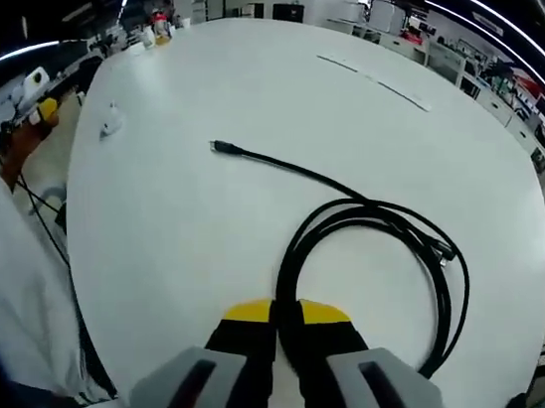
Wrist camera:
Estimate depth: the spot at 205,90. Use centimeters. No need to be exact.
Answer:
Measured from the camera, the spot at 205,90 is 30cm away.
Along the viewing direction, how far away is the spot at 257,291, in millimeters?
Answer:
The depth of the spot at 257,291 is 133mm.
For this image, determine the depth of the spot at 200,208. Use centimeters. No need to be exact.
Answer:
Relative to the camera, the spot at 200,208 sits at a depth of 17cm.
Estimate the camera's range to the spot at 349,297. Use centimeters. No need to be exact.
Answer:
Along the camera's viewing axis, the spot at 349,297 is 13cm out.
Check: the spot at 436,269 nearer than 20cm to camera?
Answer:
Yep.
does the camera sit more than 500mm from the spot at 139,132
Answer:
Nope.
